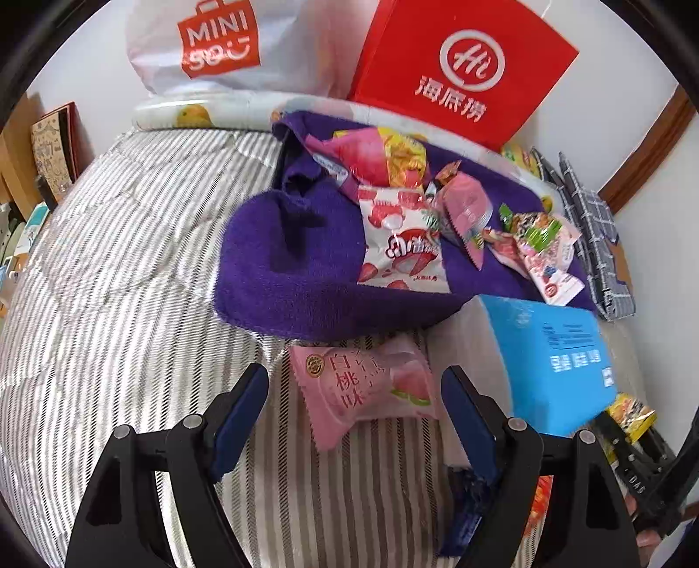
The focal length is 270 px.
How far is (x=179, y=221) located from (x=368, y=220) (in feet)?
0.449

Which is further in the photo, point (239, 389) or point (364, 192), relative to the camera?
point (364, 192)

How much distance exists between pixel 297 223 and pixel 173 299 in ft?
0.302

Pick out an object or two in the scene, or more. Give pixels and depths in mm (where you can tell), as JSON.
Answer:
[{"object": "purple towel", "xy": [288, 271]}, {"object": "pink peach snack packet", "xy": [364, 389], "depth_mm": 117}]

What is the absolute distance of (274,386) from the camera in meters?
0.128

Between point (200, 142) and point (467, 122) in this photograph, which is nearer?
point (200, 142)

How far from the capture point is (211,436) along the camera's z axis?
2.50 inches

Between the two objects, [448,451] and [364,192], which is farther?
[364,192]

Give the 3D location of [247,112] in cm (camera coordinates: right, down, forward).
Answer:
(-11.0, -18.8, 21.1)

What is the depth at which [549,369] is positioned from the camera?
0.359ft

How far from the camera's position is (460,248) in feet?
0.723

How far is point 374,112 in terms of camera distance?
0.778ft

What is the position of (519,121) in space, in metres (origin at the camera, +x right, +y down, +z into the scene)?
(0.228, -0.244, 0.261)

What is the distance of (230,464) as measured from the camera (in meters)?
0.065

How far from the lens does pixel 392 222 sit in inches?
6.30

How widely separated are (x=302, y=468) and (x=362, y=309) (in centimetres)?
8.6

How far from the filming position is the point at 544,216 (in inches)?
8.44

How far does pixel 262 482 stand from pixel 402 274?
148 mm
